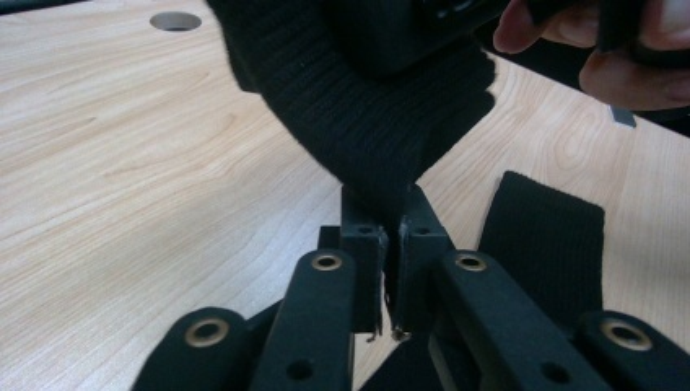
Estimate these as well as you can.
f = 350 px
Q: depth of the black knitted sock seen at x=366, y=106
I need it in cm.
A: 9.3
